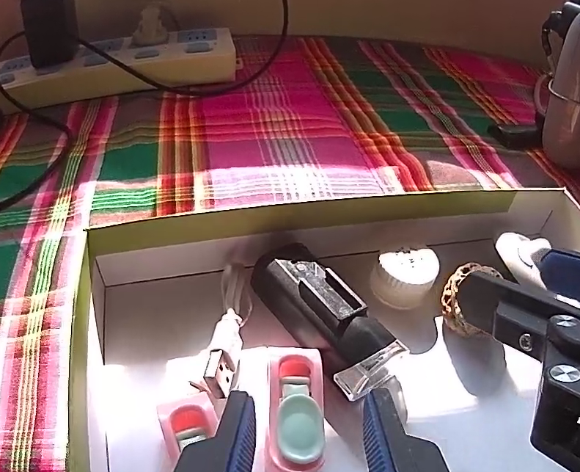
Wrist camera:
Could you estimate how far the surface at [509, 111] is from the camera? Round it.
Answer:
I'd say 38 cm.
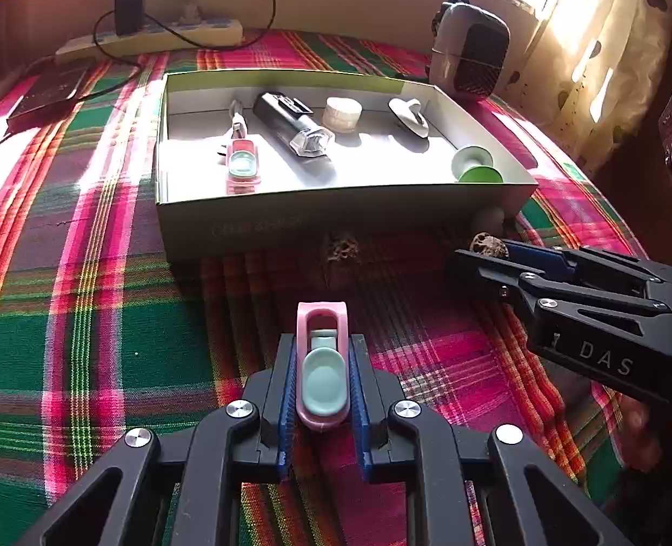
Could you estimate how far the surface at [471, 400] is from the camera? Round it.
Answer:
I'd say 13 cm.
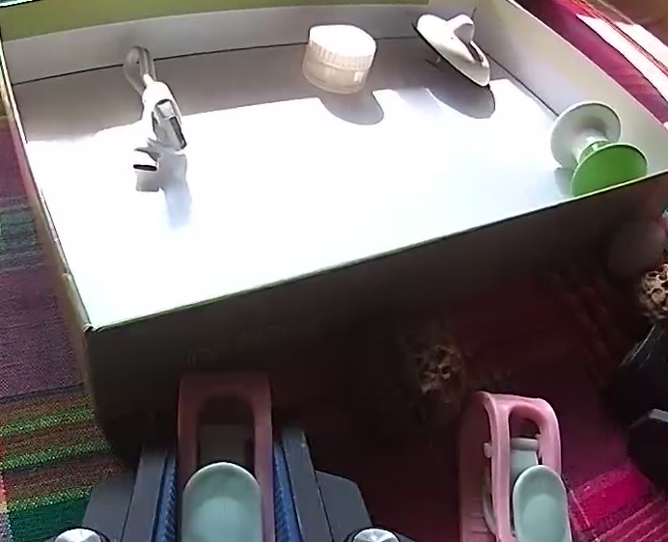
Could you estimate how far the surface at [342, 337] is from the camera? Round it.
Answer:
I'd say 15 cm.
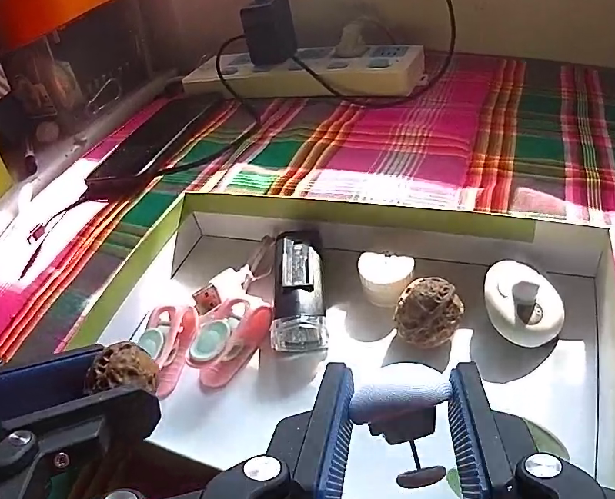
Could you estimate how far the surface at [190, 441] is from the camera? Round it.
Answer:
I'd say 20 cm.
